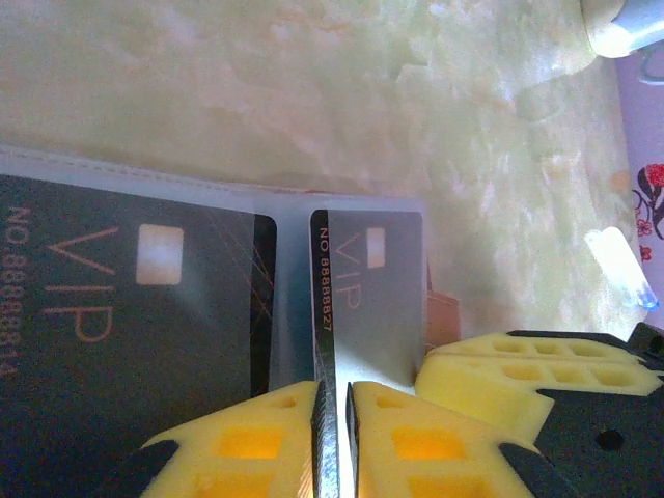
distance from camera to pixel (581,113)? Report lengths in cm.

33.6 centimetres from the camera.

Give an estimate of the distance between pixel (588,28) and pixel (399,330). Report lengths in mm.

Estimated: 393 millimetres.

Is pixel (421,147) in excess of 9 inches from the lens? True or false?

False

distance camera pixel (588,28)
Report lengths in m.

It's about 0.368 metres away.

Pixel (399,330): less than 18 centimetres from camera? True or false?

True

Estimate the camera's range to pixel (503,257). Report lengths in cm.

Maybe 20.7 centimetres.

